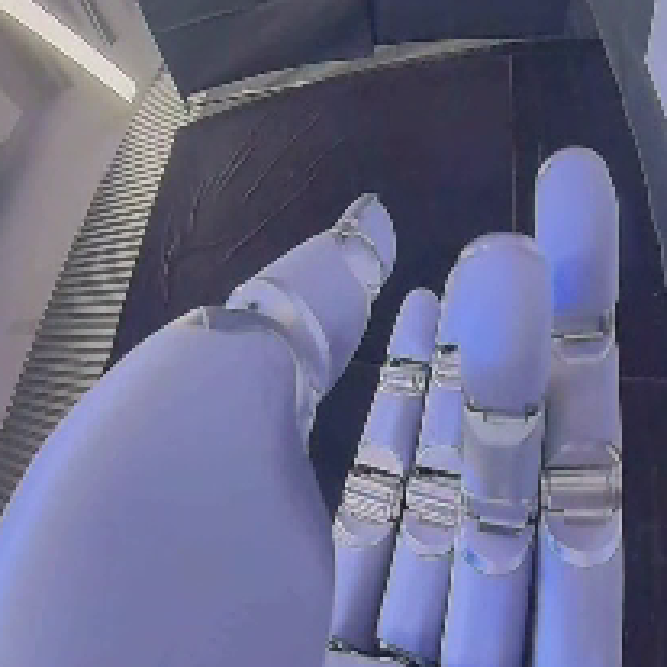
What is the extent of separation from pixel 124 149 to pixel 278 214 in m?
0.857

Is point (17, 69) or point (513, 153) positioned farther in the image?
point (17, 69)

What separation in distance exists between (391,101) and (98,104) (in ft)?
4.632

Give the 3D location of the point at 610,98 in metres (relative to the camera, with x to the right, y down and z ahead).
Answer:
(0.683, -0.473, 0.922)

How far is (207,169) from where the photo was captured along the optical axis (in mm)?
1238

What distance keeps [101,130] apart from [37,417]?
1069 millimetres

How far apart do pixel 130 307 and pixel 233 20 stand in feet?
2.403

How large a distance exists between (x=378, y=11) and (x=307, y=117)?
322 mm

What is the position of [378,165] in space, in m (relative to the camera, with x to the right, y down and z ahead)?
(0.109, -0.317, 1.015)

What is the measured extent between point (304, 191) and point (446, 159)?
341 millimetres

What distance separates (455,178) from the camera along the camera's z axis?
3.064 ft

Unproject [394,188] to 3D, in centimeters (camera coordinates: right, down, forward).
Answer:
(13.9, -26.2, 97.2)

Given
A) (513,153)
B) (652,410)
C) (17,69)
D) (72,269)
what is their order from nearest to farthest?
1. (652,410)
2. (513,153)
3. (72,269)
4. (17,69)

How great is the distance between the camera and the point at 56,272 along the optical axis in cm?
133.2

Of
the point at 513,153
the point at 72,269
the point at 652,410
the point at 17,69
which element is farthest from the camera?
the point at 17,69

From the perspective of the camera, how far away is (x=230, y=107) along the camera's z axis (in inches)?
53.03

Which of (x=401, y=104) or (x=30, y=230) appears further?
(x=30, y=230)

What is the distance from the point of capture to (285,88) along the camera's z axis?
1287 millimetres

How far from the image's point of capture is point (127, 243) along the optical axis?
4.033ft

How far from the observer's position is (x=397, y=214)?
93.7 centimetres

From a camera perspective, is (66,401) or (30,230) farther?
(30,230)

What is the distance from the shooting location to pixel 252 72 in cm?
127.5

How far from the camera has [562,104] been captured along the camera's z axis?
3.102 ft
